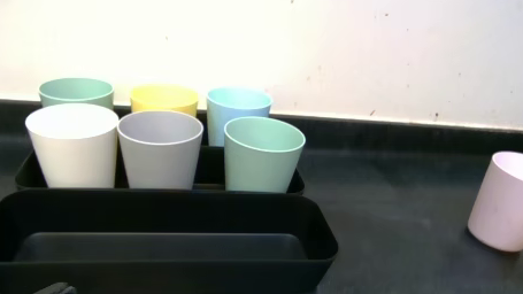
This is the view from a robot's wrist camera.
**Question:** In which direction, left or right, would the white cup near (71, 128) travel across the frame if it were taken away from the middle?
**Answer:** left

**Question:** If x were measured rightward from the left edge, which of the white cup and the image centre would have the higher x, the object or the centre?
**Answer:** the centre

